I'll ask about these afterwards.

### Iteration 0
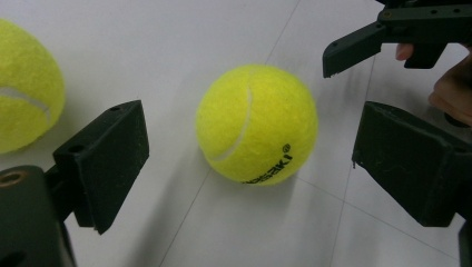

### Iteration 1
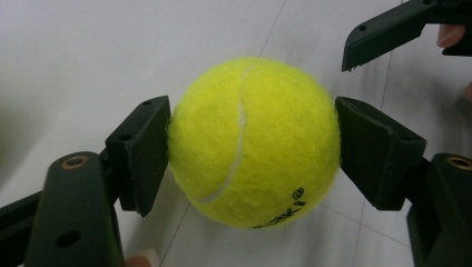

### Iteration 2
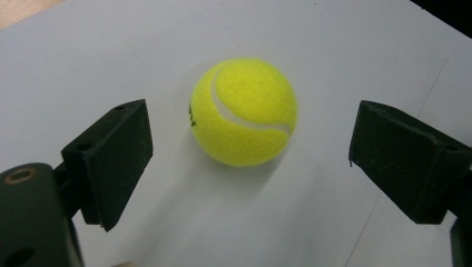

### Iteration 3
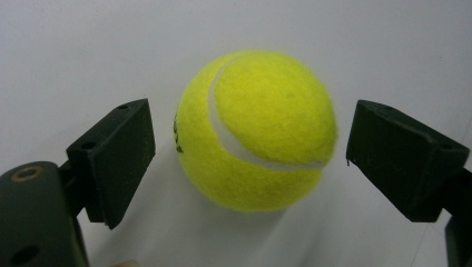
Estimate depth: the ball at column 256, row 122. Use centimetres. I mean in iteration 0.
10.7 cm
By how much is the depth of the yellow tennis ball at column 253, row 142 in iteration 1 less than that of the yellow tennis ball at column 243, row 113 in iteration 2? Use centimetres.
5.9 cm
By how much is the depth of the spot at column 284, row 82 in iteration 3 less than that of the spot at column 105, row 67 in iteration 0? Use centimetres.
9.1 cm
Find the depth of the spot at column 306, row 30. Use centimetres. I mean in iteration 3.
17.7 cm
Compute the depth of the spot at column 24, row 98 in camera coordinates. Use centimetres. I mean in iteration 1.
11.4 cm
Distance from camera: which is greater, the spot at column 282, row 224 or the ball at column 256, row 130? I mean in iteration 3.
the spot at column 282, row 224
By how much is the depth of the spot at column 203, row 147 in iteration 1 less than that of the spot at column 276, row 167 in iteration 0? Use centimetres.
4.6 cm
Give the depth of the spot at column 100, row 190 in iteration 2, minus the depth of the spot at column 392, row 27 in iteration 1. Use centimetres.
-4.3 cm
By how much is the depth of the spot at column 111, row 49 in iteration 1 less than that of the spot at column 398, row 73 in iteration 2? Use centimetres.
10.9 cm
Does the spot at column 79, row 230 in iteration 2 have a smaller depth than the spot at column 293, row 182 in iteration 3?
no
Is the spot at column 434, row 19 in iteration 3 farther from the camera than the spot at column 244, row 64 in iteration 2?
yes
